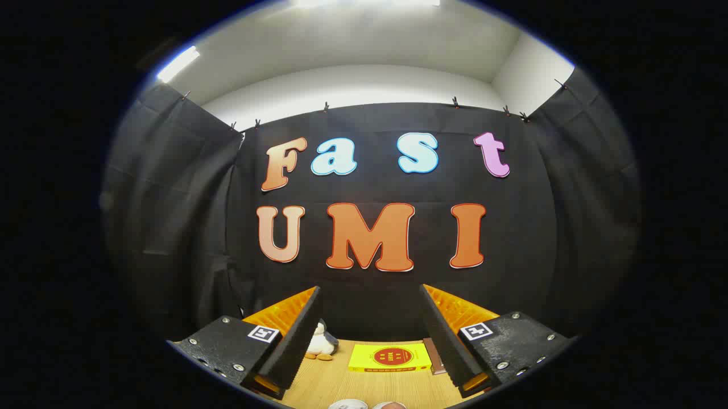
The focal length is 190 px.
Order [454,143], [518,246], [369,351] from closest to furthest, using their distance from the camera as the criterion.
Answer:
[369,351]
[518,246]
[454,143]

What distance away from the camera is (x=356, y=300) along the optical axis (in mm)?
691

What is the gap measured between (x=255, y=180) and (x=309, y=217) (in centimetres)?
48.3

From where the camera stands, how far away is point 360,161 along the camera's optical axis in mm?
817

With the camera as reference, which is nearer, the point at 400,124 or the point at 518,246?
the point at 518,246

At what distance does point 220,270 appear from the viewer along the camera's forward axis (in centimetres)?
75.3

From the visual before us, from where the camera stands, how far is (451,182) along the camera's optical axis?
2.367ft

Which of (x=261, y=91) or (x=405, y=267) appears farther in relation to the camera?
(x=261, y=91)

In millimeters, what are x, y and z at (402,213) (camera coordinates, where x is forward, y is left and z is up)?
(726, -126, -9)

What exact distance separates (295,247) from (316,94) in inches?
46.15

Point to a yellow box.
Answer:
[391,358]

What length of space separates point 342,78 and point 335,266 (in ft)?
4.740

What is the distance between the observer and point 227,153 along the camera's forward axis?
3.155ft

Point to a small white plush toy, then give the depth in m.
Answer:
[322,343], 0.438 m

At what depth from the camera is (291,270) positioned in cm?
78.0

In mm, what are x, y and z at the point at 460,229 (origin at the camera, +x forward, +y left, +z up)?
(676, -358, -81)

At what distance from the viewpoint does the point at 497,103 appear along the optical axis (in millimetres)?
829

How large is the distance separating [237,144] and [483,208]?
1.608 meters

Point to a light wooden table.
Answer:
(341,383)

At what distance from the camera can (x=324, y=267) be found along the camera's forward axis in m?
0.747
